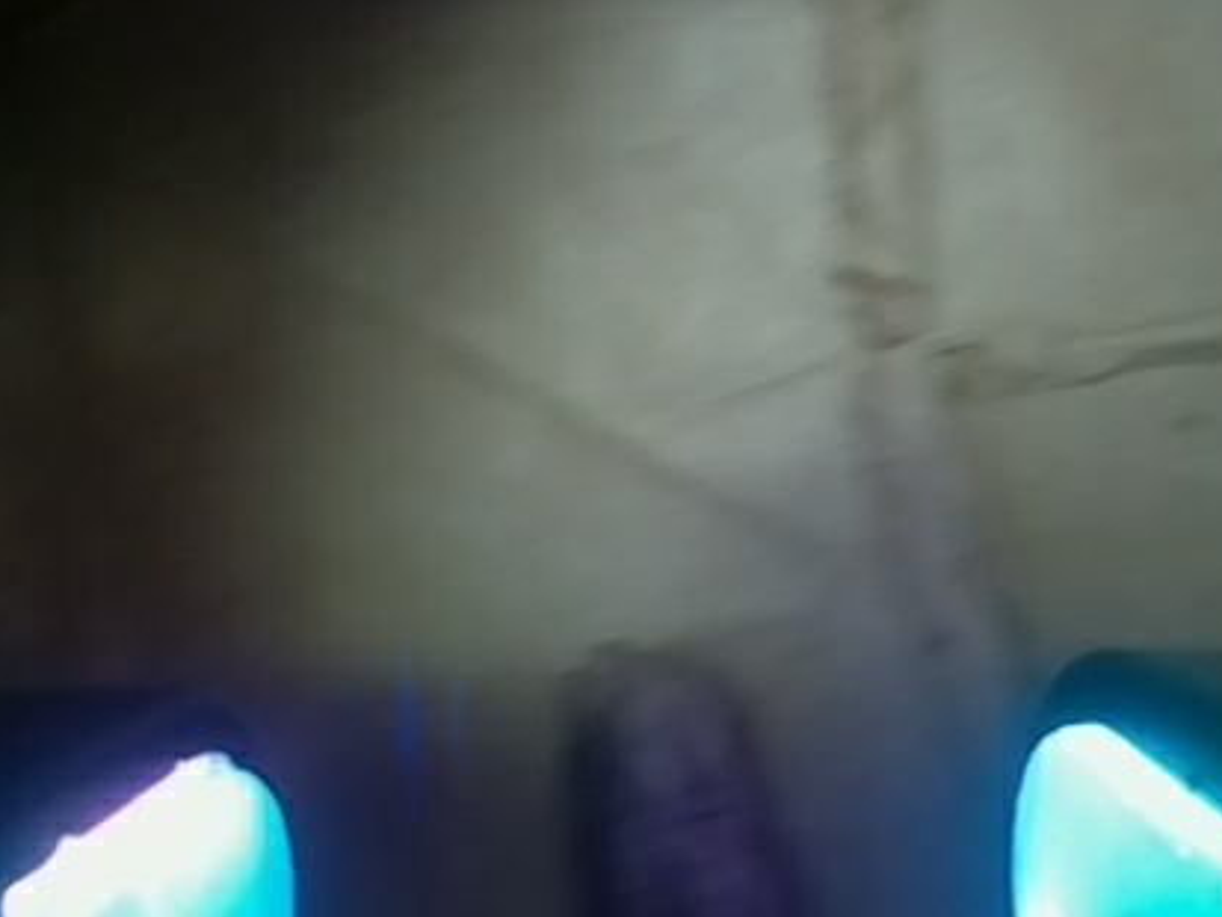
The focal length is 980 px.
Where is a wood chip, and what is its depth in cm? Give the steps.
Location: (693, 874)
Endpoints: (571, 882), (799, 878)
Span in pixels = sqrt((799 - 571)**2 + (882 - 878)**2) = 228 px
True span ~ 2.1 cm
Depth = focal length * true span / span in pixels = 980 * 2.1 / 228 = 9.0 cm
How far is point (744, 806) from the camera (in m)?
0.087
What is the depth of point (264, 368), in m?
0.097
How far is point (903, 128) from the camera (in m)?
0.085
